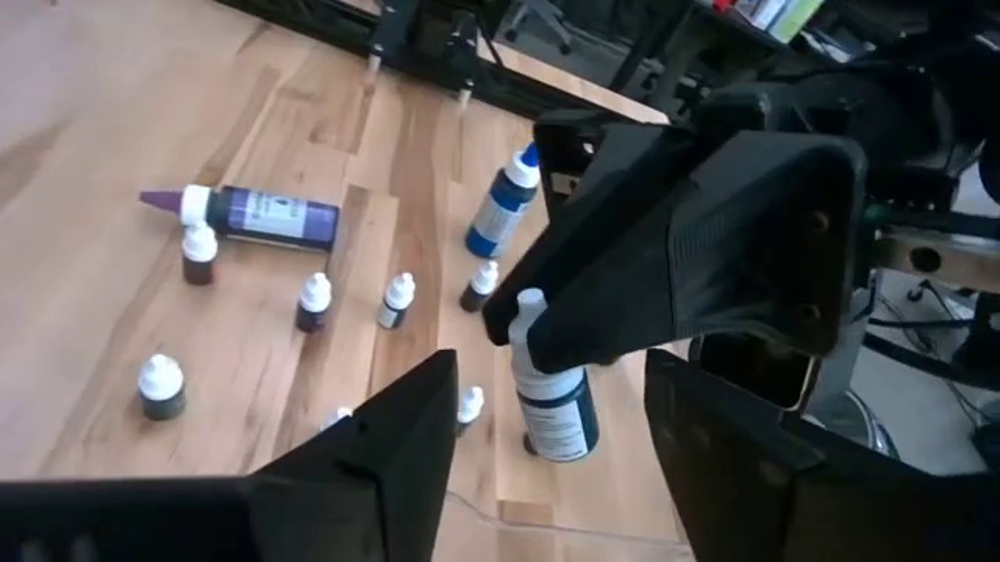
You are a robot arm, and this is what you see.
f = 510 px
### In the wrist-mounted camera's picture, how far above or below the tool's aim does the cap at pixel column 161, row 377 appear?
down: 0.073 metres

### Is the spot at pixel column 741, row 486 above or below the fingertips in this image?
below

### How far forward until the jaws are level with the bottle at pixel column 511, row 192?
~0.298 metres

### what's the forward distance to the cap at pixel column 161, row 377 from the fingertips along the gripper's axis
~0.118 metres

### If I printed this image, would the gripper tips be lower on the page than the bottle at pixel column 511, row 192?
yes

